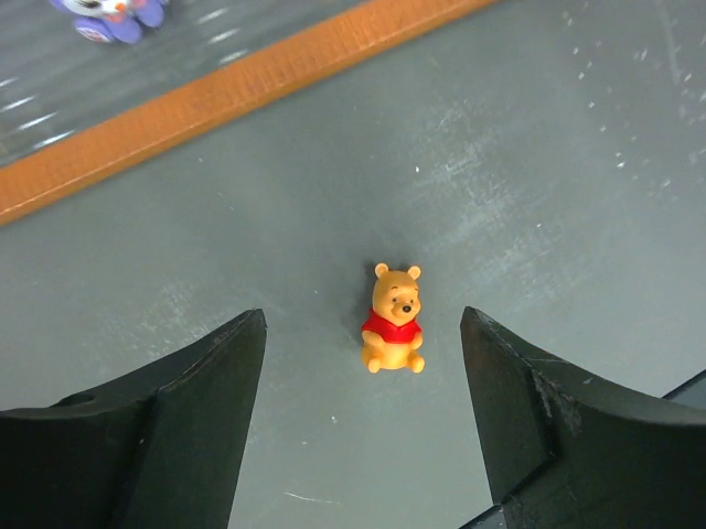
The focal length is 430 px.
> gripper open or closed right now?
open
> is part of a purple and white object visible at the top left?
yes, cut off by the edge
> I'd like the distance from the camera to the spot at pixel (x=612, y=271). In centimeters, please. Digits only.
23.9
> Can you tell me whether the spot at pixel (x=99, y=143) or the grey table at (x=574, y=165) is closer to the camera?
spot at pixel (x=99, y=143)
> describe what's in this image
Two dark gripper fingers are on either side of a small yellow bear figurine in a red shirt on a scuffed grey surface, with an orange-brown strip, a ribbed grey area and part of a purple and white figure at the upper left.
